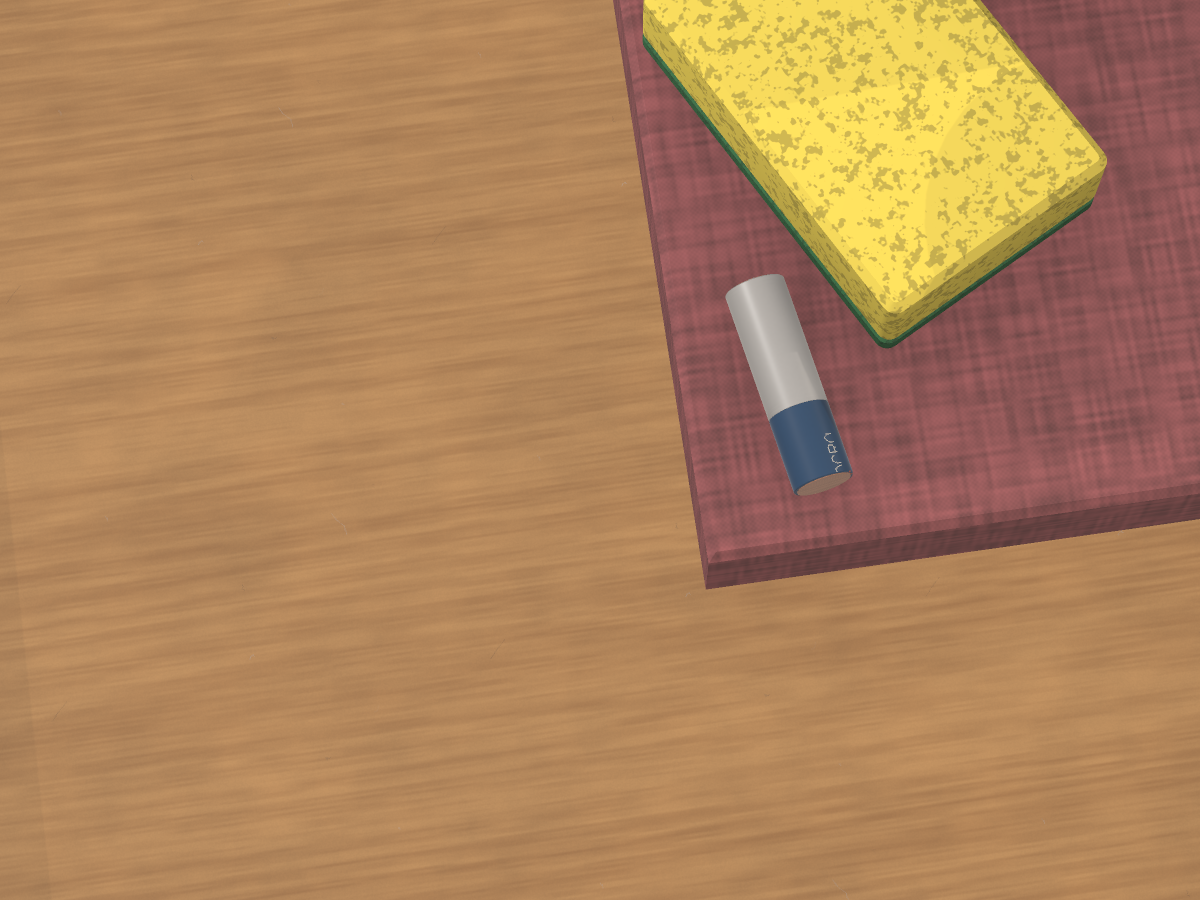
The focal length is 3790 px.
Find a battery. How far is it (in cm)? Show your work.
Location: (789, 384)
Opposite edges: (751, 278), (825, 489)
Span in pixels = √((825 − 751)² + (489 − 278)²) = 224 px
True span ≈ 5.2 cm
Depth = focal length × true span / span in pixels = 3790 × 5.2 / 224 = 88.0 cm
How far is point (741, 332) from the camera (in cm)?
87.0
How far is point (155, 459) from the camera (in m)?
1.754
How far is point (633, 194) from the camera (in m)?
1.788
